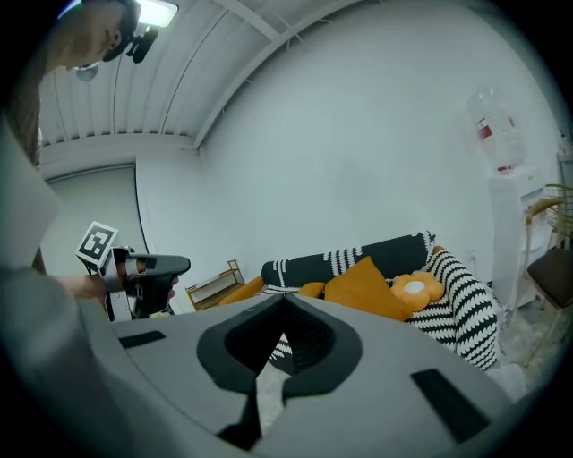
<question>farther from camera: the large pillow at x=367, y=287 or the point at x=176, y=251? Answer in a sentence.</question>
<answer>Between the point at x=176, y=251 and the large pillow at x=367, y=287, the one that lies farther from the camera is the point at x=176, y=251.</answer>
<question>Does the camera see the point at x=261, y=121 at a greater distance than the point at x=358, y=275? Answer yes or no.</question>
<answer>Yes.</answer>
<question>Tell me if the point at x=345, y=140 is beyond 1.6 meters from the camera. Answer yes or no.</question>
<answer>No.</answer>
